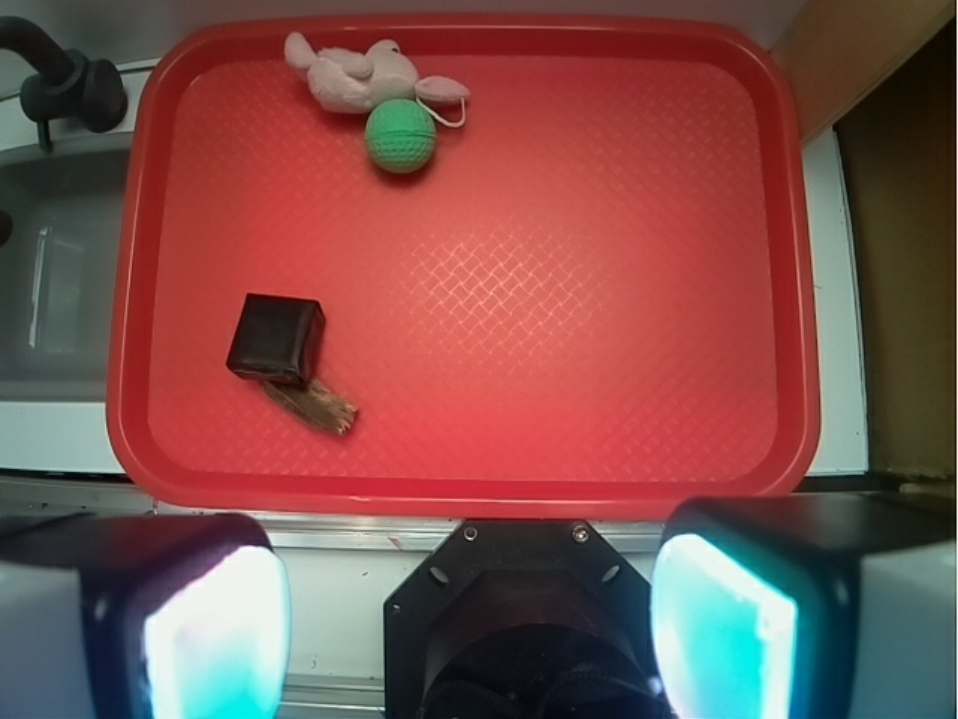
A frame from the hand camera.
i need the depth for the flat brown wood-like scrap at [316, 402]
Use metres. 0.285 metres
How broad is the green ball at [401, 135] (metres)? 0.042 metres
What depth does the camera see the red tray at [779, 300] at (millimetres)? 293 millimetres
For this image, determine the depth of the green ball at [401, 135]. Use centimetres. 28.9 centimetres
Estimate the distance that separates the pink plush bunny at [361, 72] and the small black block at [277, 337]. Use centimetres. 16.7 centimetres
